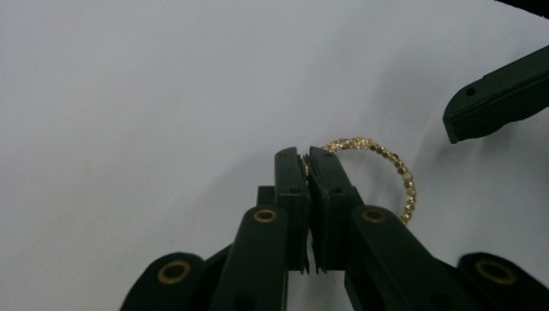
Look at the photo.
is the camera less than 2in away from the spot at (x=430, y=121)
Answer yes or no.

no

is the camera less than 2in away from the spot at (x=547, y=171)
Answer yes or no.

no

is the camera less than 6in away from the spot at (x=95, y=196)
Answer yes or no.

yes

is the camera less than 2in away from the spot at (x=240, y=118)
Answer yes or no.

no

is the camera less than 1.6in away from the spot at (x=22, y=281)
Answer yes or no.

no

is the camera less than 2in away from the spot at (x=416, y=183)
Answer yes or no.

no

